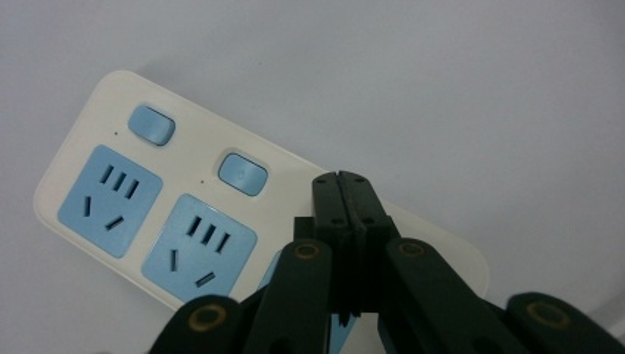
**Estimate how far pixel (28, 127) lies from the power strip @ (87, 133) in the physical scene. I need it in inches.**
The distance is about 2.8 inches.

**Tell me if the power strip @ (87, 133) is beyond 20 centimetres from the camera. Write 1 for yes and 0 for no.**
0

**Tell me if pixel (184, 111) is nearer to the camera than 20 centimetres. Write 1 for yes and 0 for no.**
1

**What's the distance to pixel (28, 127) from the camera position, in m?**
Its depth is about 0.166 metres.

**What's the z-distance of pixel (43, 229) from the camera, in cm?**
Roughly 15.7 centimetres from the viewpoint.

